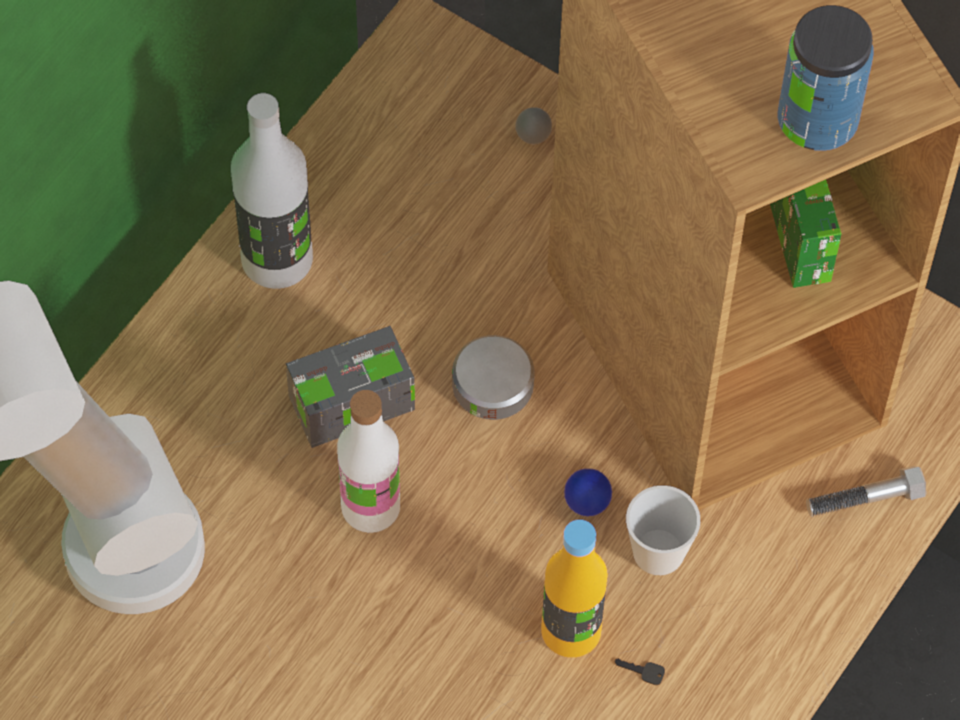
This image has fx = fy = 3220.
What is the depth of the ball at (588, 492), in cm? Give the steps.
Physical span ~ 4.7 cm
Opposite edges: (564, 492), (611, 492)
Span in the image = 611 - 564 = 47 px
Distance from the camera = focal length * physical span / span in the image = 3220 * 4.7 / 47 = 322.0 cm
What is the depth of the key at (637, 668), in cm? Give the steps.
Physical span ~ 4.9 cm
Opposite edges: (615, 661), (662, 676)
Span in the image = sqrt((662 - 615)**2 + (676 - 661)**2) = 49 px
Distance from the camera = focal length * physical span / span in the image = 3220 * 4.9 / 49 = 322.0 cm
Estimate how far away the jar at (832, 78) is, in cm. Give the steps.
Physical span ~ 6.8 cm
Opposite edges: (785, 70), (866, 85)
Span in the image = sqrt((866 - 785)**2 + (85 - 70)**2) = 82 px
Distance from the camera = focal length * physical span / span in the image = 3220 * 6.8 / 82 = 267.0 cm
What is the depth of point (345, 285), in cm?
340.1
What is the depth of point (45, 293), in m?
3.37
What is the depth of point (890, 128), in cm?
277.7
